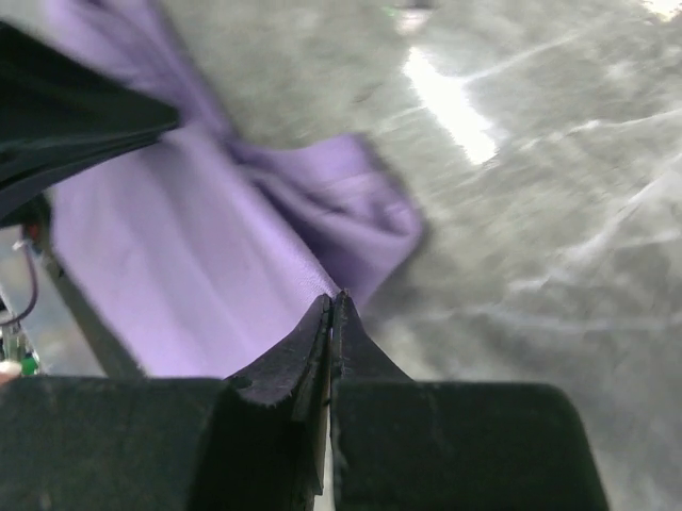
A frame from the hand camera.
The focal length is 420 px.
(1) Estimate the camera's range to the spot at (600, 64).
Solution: Depth: 11.0 cm.
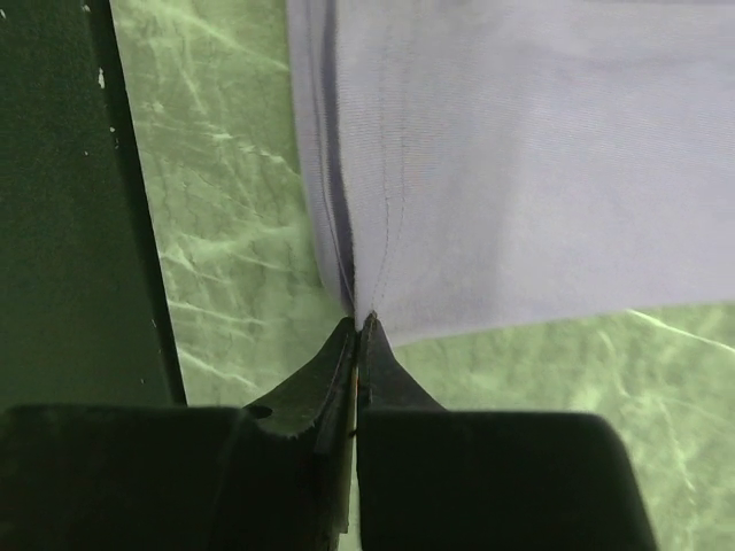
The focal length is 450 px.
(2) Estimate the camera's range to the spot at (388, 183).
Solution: Depth: 14.4 cm.
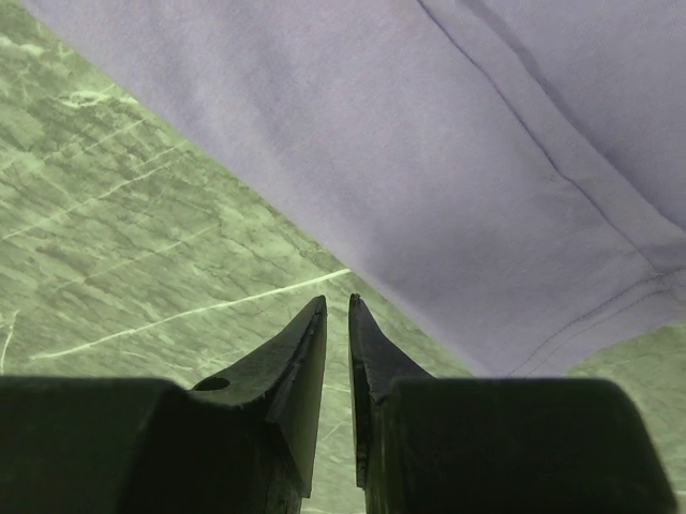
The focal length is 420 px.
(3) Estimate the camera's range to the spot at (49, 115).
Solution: Depth: 16.9 cm.
